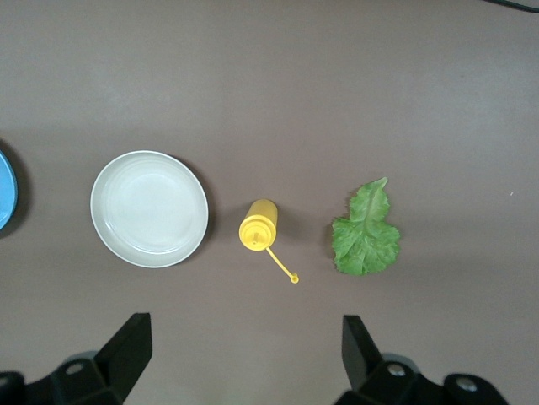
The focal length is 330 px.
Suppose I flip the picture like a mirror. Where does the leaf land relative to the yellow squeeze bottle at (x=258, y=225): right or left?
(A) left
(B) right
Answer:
(A) left
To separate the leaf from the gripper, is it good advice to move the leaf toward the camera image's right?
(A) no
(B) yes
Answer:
(B) yes
